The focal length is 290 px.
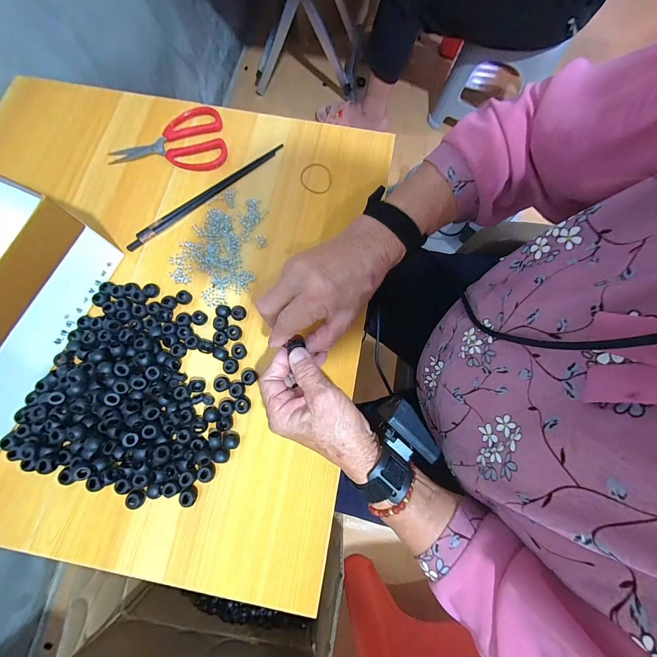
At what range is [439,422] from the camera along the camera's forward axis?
340 millimetres

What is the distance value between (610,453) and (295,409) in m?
0.216

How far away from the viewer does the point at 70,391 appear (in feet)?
1.015

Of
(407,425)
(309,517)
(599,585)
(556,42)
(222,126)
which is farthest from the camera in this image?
(556,42)

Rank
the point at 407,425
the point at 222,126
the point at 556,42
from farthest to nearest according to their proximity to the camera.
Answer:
the point at 556,42
the point at 222,126
the point at 407,425

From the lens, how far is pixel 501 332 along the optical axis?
0.864ft

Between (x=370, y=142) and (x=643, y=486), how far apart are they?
0.460 m

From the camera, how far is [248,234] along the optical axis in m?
0.383

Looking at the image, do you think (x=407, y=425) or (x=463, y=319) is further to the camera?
(x=463, y=319)

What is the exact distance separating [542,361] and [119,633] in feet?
2.707

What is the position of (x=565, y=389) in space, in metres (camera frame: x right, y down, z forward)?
(0.173, 0.045, 0.212)

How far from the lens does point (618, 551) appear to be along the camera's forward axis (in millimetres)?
154

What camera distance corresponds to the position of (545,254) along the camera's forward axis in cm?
26.0

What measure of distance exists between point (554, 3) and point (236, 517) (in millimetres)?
1206

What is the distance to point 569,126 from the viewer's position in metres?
0.225

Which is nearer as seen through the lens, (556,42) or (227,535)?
(227,535)

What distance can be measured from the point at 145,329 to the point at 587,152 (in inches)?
17.70

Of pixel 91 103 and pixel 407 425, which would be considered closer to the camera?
pixel 407 425

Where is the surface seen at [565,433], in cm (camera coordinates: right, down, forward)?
(16.0, 7.1, 19.6)

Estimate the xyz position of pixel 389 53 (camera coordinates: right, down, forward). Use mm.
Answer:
(259, -1166, 1229)

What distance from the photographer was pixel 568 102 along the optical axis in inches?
9.02

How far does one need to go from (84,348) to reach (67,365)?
2.5cm

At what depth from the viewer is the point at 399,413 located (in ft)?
0.922
